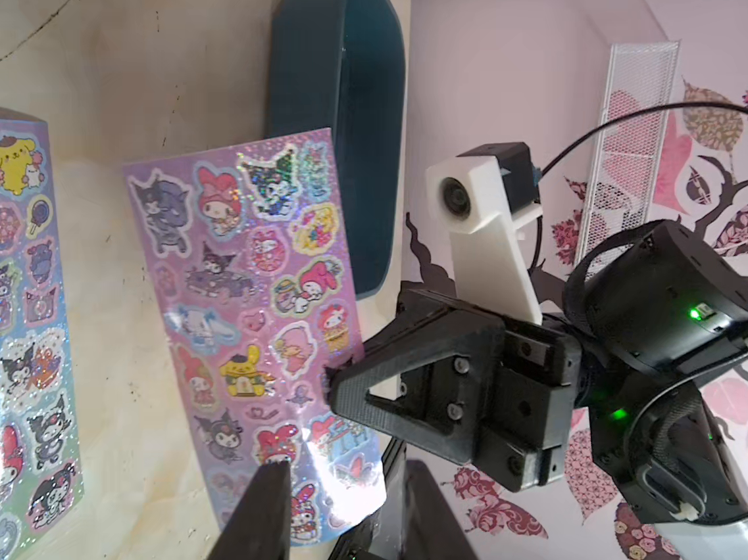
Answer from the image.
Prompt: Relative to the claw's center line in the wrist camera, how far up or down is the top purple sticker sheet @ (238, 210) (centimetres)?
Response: 2.6 cm up.

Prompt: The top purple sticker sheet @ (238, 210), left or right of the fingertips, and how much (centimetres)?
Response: 3.5 cm to the left.

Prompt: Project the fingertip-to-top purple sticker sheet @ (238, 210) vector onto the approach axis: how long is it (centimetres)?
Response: Around 8.1 cm.

